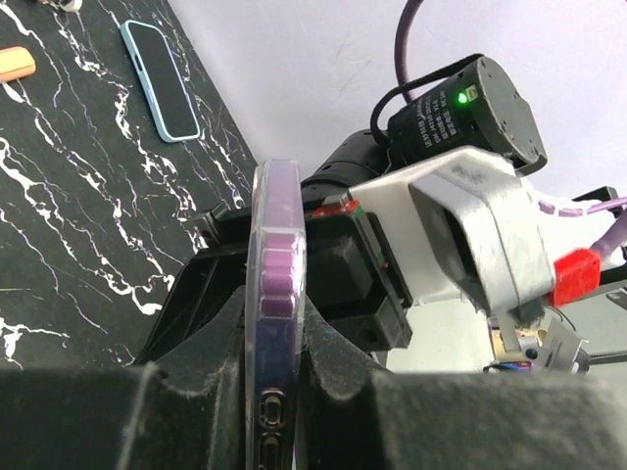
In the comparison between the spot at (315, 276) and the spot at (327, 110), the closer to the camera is the spot at (315, 276).
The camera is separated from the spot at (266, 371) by 82 mm.
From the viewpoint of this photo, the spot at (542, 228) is 131 mm away.
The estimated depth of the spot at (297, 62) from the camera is 667 mm.
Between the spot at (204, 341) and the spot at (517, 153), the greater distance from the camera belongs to the spot at (517, 153).
